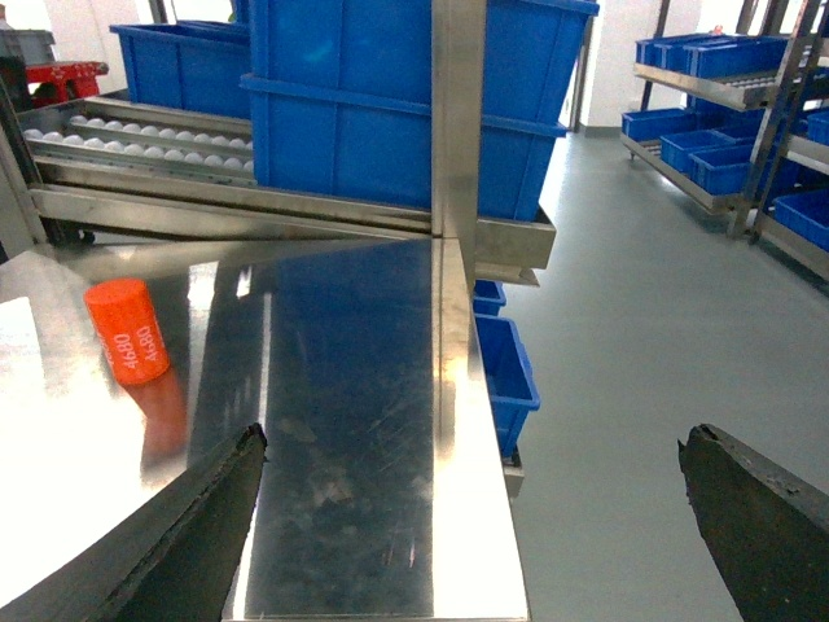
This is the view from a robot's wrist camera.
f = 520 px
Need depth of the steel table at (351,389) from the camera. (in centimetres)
Its depth is about 44.7 centimetres.
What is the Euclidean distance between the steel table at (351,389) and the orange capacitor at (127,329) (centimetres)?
Just about 19.3 centimetres.
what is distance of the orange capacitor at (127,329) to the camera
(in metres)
Depth: 0.426 metres.
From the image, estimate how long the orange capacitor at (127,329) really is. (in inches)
Around 3.7 inches long.
